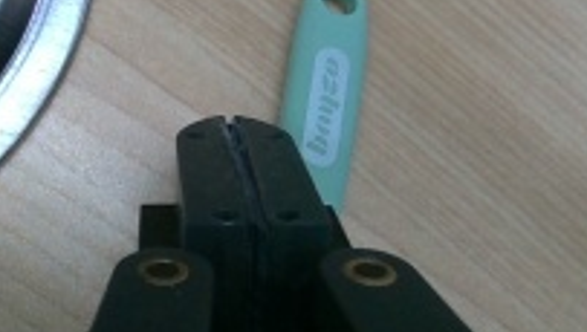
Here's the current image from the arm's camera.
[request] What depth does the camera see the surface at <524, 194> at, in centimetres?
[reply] Maybe 14.1 centimetres.
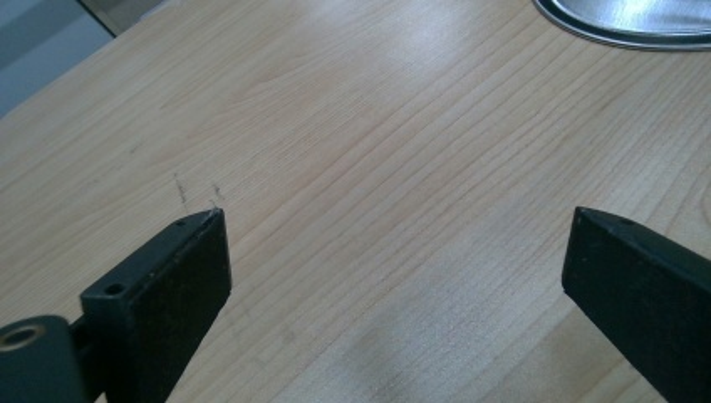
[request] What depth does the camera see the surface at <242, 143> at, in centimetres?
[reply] Maybe 22.9 centimetres.
